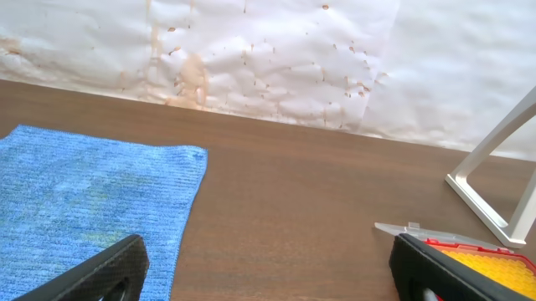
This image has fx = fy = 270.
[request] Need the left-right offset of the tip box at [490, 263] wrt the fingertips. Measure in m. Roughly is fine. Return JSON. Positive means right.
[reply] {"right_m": 0.22}
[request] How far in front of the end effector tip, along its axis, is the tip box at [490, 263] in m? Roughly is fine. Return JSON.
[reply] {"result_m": 0.14}
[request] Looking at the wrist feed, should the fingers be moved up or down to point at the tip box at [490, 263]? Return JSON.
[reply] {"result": "down"}
